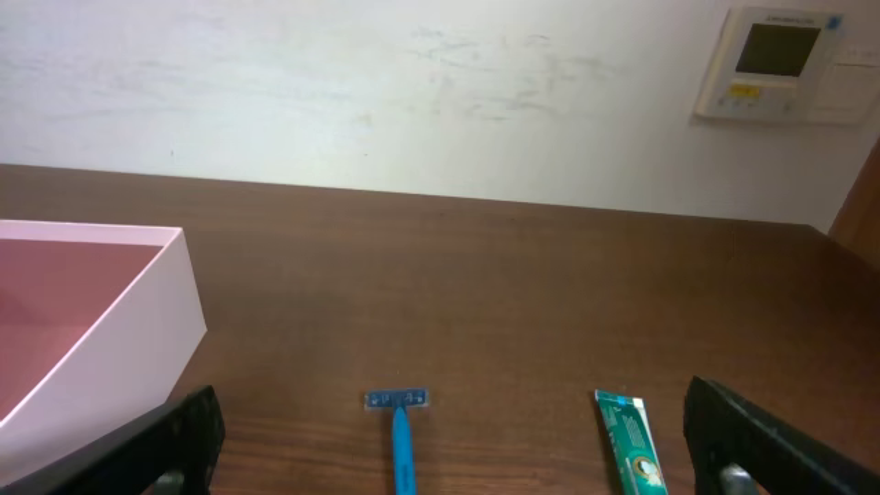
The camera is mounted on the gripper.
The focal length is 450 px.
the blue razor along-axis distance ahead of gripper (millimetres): 161
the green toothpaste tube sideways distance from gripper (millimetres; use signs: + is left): -127
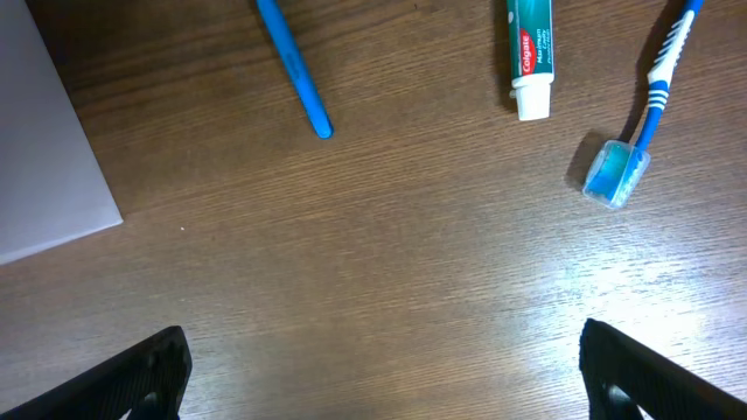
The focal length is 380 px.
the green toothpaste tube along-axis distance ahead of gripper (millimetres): 147
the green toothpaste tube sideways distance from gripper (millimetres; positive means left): -85
